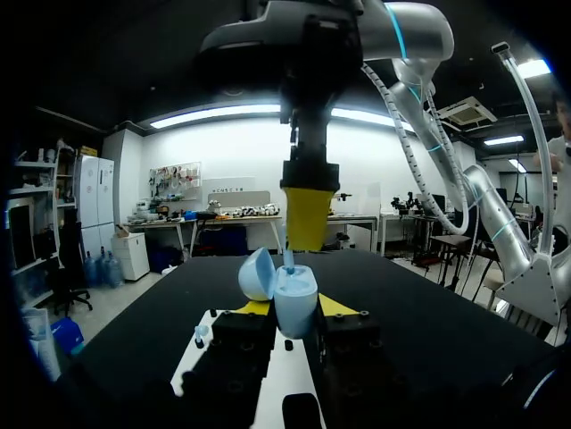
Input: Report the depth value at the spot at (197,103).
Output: 2.30 meters
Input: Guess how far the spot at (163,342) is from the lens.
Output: 0.18 meters
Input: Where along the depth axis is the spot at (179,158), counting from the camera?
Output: 2.73 meters
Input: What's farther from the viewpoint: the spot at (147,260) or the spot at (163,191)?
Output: the spot at (163,191)
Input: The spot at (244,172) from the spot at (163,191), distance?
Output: 1.57 meters
